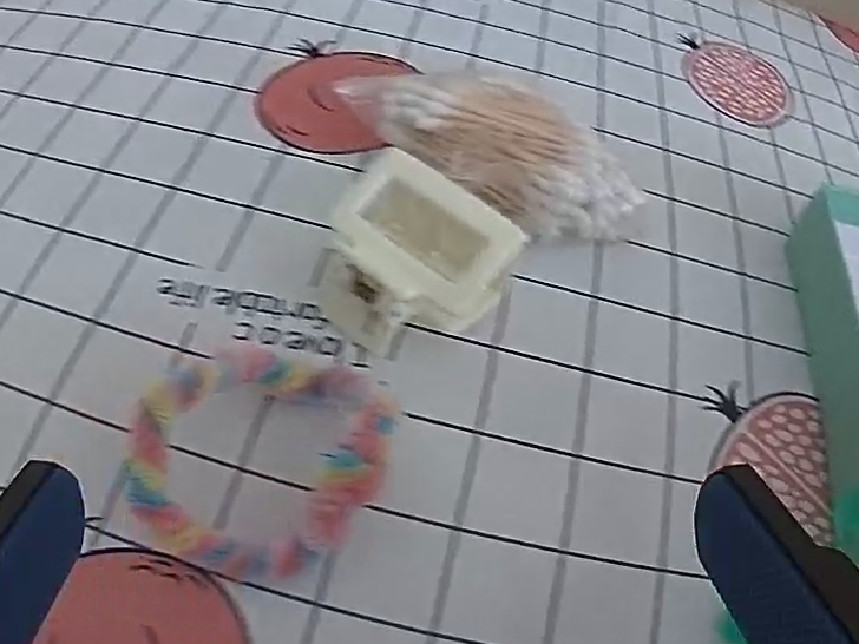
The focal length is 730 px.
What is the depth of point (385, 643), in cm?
15.8
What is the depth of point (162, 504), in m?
0.155
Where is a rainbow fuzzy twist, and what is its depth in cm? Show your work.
Position in the image: (352, 475)
Endpoints: (129, 439), (379, 489)
Size in pixels = sqrt((379 - 129)**2 + (489 - 439)**2) = 255 px
True size ~ 5.9 cm
Depth = focal length * true size / size in pixels = 730 * 5.9 / 255 = 16.9 cm
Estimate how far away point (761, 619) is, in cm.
8.1
